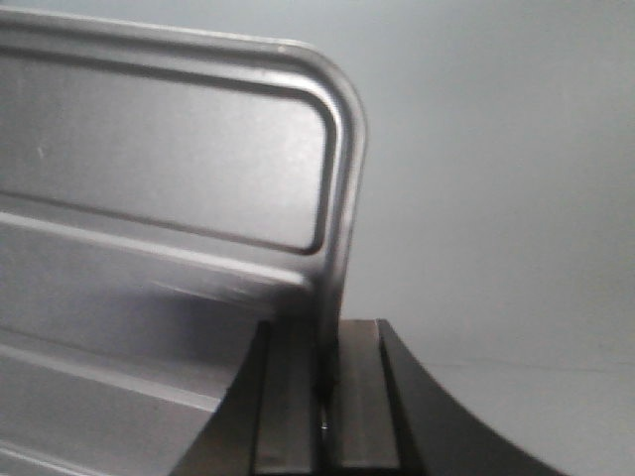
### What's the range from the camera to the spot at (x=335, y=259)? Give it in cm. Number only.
11.8

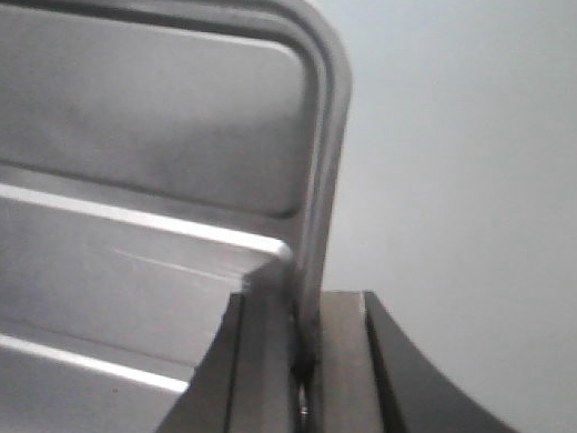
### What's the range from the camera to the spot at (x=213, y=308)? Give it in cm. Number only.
13.0

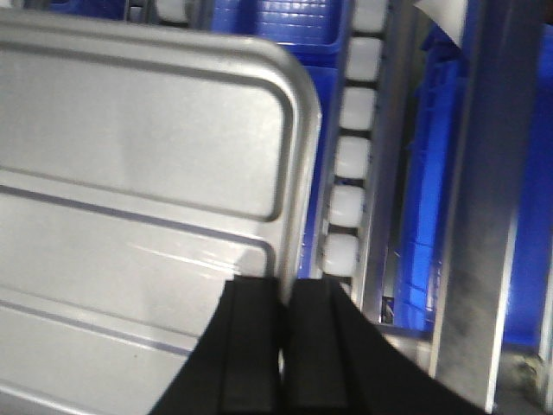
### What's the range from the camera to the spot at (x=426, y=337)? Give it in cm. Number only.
30.2

